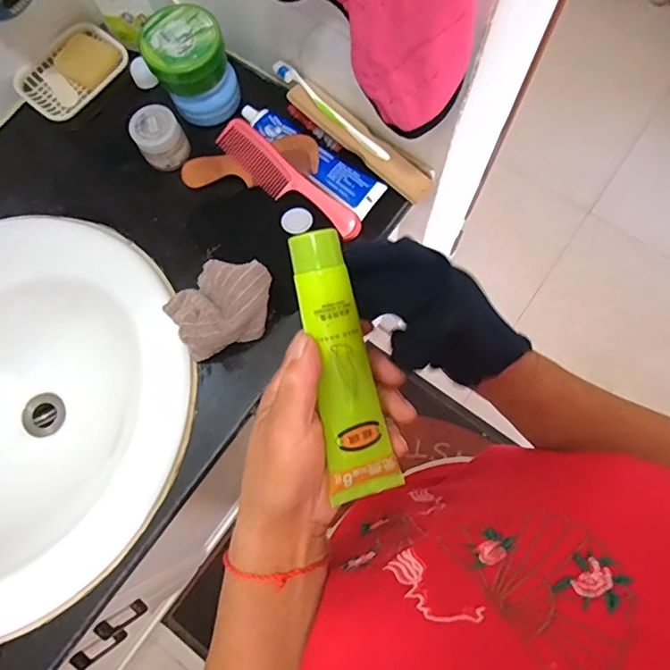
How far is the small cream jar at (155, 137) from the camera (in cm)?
63.2
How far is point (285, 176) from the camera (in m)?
0.618
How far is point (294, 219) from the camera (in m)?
0.608
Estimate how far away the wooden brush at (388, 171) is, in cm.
62.1
